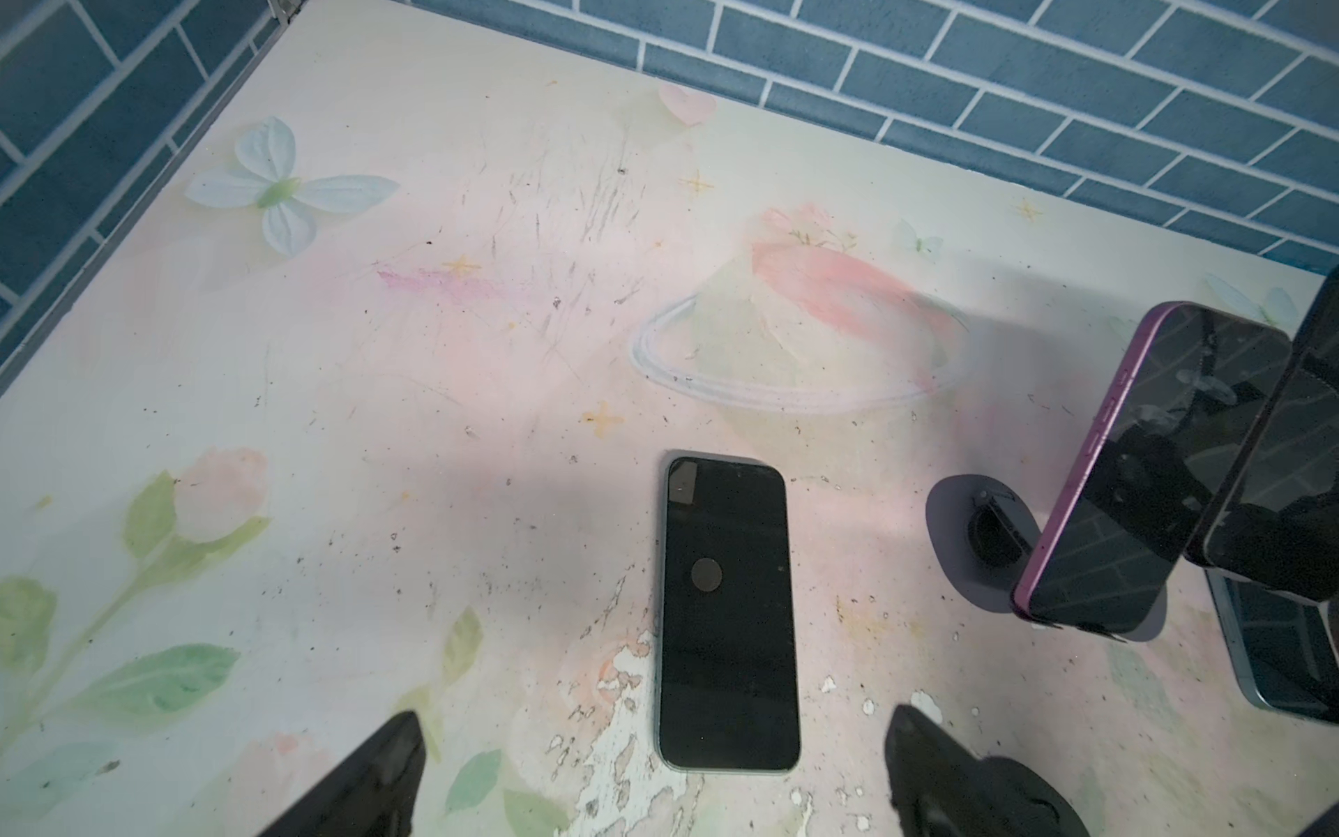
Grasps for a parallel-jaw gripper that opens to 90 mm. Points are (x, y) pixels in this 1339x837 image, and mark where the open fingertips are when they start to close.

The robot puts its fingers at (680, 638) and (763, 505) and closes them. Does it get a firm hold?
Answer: No

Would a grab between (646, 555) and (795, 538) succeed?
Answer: Yes

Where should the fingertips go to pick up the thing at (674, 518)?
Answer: [[643, 596], [803, 606]]

